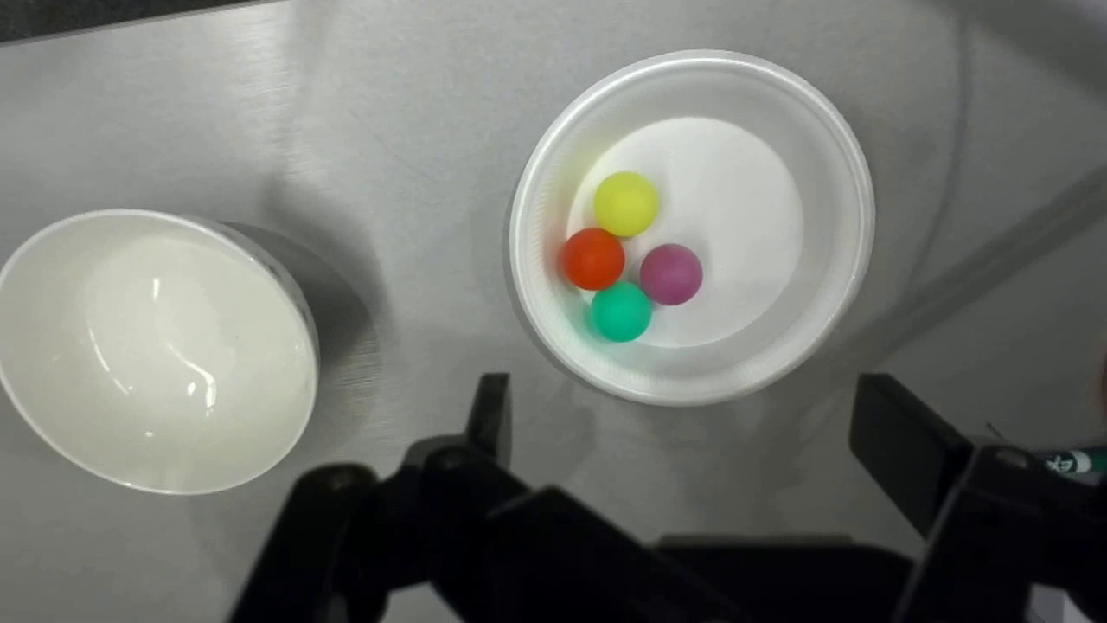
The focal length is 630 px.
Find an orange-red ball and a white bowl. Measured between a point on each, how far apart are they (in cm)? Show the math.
Orange-red ball: at (590, 258), depth ≈ 37.9 cm
White bowl: at (705, 119), depth ≈ 38.5 cm
Difference across the image ≈ 11.0 cm
Depth difference = 38.5 - 37.9 = 0.6 cm
Straight-line distance = √(difference across the image² + depth difference²) = √(11.0² + 0.6²) = 11.0 cm
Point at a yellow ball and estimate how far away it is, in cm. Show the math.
Pixel: (624, 204)
Opposite edges: (625, 171), (625, 236)
Size in the image = 236 - 171 = 65 px
Real size ≈ 3.9 cm
Distance from the camera = focal length × real size / size in the image = 630 × 3.9 / 65 = 37.8 cm
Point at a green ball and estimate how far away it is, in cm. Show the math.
Pixel: (620, 308)
Opposite edges: (594, 327), (648, 298)
Size in the image = √((648 - 594)² + (327 - 298)²) = 61 px
Real size ≈ 3.7 cm
Distance from the camera = focal length × real size / size in the image = 630 × 3.7 / 61 = 38.2 cm
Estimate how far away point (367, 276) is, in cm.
42.0
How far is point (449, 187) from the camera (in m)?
0.401
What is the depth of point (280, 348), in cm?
42.0
